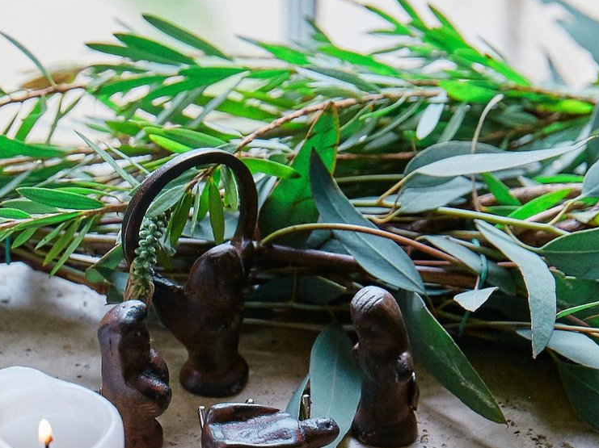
If I'm looking through this camera, how far away is point (35,349)?
859 millimeters
How far off is the eucalyptus leaf at pixel (491,161) from the standing nativity figurine at pixel (134,378)?
246 millimeters
how far away is the iron nativity figurine at pixel (383,372) from the camera in this shot
764 millimeters
How far does the iron nativity figurine at pixel (383,372) sit from point (278,239)?
127 millimeters
What is the depth value of the eucalyptus leaf at pixel (491,161)?
844 millimeters
For this image, determine the depth of the standing nativity figurine at pixel (134,378).
741 millimeters
